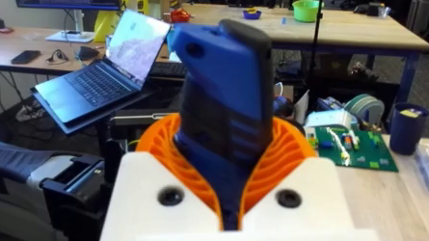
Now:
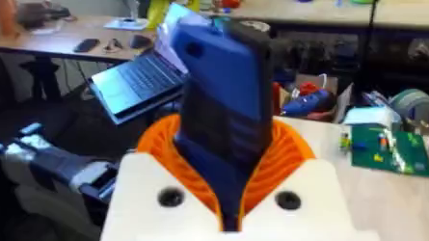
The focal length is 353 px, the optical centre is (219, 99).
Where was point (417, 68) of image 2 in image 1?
[357, 83]
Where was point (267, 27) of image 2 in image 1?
hidden
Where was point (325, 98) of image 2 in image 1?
[284, 105]
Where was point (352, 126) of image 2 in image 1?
[315, 128]
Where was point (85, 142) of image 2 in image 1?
hidden
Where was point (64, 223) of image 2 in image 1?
[15, 236]
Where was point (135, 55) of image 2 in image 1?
[83, 65]
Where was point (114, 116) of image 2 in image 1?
[63, 125]
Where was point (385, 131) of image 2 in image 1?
[347, 131]
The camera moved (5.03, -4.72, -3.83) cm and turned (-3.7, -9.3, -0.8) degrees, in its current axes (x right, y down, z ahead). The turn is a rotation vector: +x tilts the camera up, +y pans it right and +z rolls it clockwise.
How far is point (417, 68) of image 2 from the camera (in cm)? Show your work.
In image 1: (357, 83)
Lens distortion: small
Corrected for the turn = (357, 83) rotated by (3.7, 9.3, 0.8) degrees = (430, 60)
Shift in x = 430 - 417 = 13 px
Pixels from centre = 430 - 219 = 211 px
Depth = (focal length * move right - pixels from centre * move ahead) / shift = (353 * 5.03 - 211 * (-3.83)) / 13 = (1775.59 - (-808.13)) / 13 = 2583.72 / 13 = 198.7 cm
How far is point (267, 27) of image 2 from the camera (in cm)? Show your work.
In image 1: hidden, so can't triangulate
Depth: about 176.0 cm
